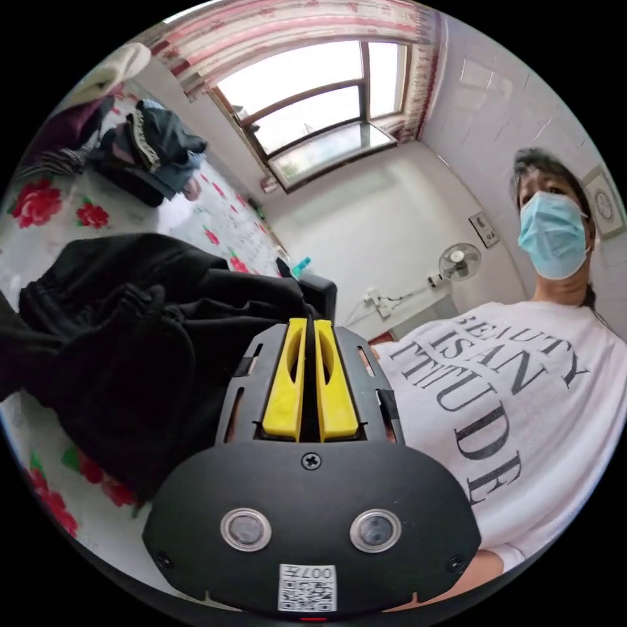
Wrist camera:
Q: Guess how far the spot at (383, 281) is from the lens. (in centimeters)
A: That's 210.6 cm.
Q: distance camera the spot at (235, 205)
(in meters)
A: The spot at (235, 205) sits about 1.332 m away.
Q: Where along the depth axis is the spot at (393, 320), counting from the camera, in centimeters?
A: The depth is 209.6 cm.
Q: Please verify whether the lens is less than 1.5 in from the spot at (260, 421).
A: nope
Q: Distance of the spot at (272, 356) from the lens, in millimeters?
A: Maybe 89 mm.
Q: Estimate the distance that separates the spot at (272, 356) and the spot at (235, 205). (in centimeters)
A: 174.2 cm
